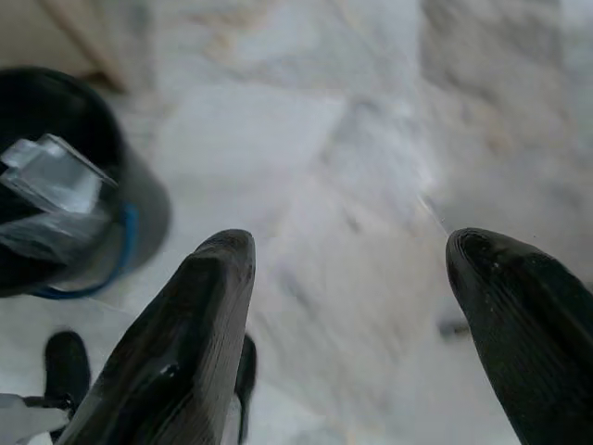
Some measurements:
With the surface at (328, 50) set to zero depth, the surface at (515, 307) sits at -0.756 m.
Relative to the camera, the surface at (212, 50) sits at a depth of 0.833 m.
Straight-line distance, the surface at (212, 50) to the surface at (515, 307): 0.881 m.
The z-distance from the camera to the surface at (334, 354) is 0.697 m.
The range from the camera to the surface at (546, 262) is 0.070 m.
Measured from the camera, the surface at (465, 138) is 0.816 m away.
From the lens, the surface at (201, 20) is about 0.840 m away.
